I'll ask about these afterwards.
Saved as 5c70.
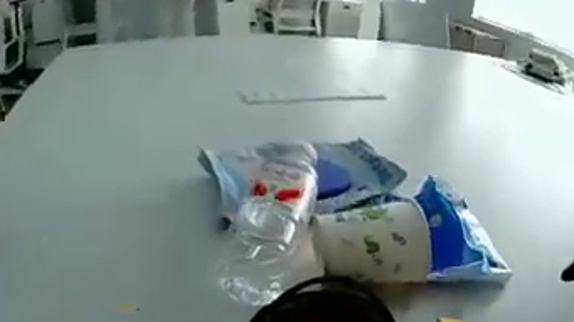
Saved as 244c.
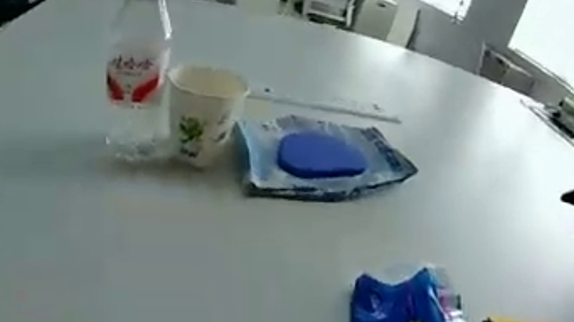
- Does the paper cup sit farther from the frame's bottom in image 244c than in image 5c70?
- Yes
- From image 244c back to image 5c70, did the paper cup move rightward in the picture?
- Yes
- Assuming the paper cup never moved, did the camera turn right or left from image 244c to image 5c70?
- Left
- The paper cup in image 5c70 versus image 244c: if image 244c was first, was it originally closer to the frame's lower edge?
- No
